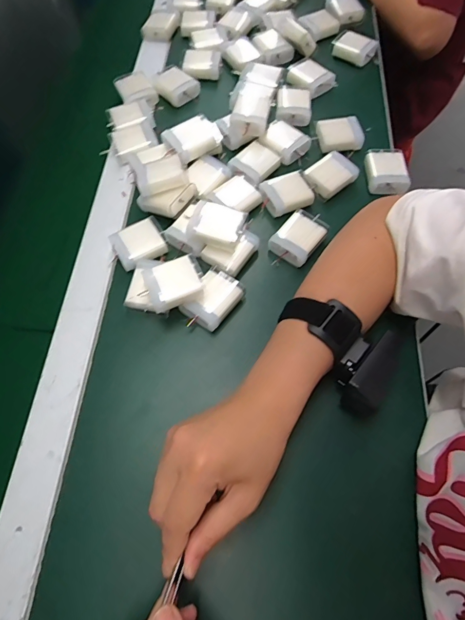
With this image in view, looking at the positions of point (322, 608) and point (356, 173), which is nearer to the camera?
point (322, 608)

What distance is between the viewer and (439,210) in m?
0.29

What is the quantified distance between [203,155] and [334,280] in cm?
21.6

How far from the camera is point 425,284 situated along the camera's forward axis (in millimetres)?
297

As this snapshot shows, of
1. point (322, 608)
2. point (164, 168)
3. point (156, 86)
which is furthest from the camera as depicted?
point (156, 86)

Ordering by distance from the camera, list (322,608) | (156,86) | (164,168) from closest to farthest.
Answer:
(322,608), (164,168), (156,86)

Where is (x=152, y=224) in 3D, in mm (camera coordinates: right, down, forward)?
(-81, -87, 395)

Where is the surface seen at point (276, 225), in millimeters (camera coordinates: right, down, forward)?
(48, -92, 425)

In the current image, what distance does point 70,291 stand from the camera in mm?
386

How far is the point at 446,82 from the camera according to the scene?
0.75 m

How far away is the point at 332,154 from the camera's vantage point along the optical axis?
429 millimetres

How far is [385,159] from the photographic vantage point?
0.44 meters

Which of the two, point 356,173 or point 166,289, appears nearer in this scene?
point 166,289

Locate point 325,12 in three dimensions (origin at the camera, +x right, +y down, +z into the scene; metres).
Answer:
(0.135, -0.430, 0.560)

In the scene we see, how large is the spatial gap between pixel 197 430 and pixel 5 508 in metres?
0.18

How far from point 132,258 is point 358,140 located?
0.30 meters

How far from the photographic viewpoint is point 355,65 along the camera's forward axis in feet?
1.75

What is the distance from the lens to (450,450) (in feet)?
0.93

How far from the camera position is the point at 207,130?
1.397 ft

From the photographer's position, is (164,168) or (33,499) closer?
(33,499)

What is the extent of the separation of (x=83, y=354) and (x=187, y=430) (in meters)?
0.15

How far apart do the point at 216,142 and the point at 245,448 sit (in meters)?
0.33

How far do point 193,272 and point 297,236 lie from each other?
0.11 metres
